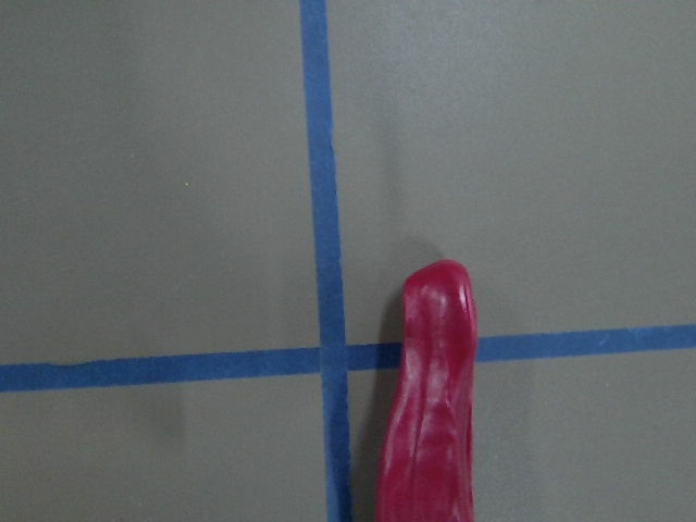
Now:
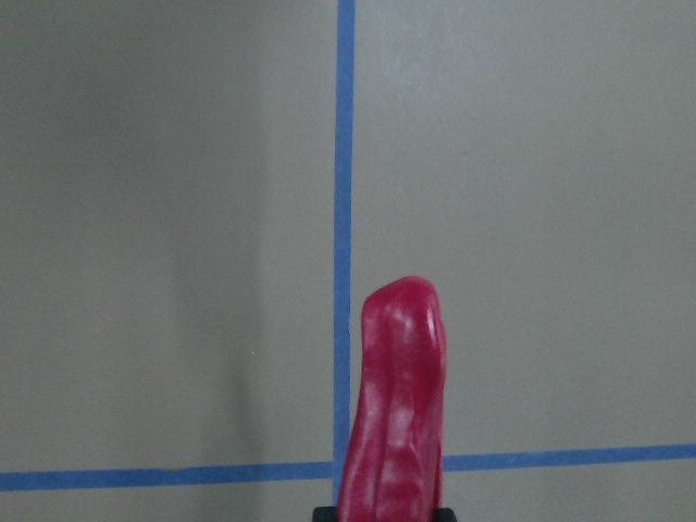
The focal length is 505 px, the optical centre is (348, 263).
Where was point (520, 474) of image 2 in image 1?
[618, 366]
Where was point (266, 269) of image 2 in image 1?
[200, 57]
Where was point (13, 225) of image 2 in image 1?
out of view
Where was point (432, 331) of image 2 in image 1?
moved
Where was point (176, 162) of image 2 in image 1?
out of view
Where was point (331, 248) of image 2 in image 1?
[296, 24]
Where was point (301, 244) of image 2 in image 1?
[250, 18]
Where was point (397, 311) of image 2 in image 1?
moved
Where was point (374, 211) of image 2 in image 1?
out of view
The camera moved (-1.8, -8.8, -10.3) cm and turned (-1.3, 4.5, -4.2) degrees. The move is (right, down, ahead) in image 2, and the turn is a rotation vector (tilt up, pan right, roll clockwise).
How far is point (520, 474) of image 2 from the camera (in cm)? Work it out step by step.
Match in image 1: (618, 366)
Lens distortion: small
With the camera's turn undone = (618, 366) rotated by (1.3, -4.5, 4.2) degrees = (561, 368)
Shift in y = 368 − 474 = -106 px
Pixels from centre = 368 − 263 = 105 px
Depth = (focal length × move down − pixels from centre × move ahead) ÷ shift = (505 × (-8.8) − 105 × (-10.3)) ÷ (-106) = (-4444 − (-1081.5)) ÷ (-106) = -3362.5 ÷ (-106) = 31.7 cm
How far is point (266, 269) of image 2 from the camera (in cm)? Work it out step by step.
Match in image 1: (200, 57)
Lens distortion: small
With the camera's turn undone = (200, 57) rotated by (1.3, -4.5, 4.2) degrees = (171, 26)
Shift in y = 26 − 269 = -243 px
Pixels from centre = 26 − 263 = -237 px
Depth = (focal length × move down − pixels from centre × move ahead) ÷ shift = (505 × (-8.8) − (-237) × (-10.3)) ÷ (-243) = (-4444 − 2441.1) ÷ (-243) = -6885.1 ÷ (-243) = 28.3 cm
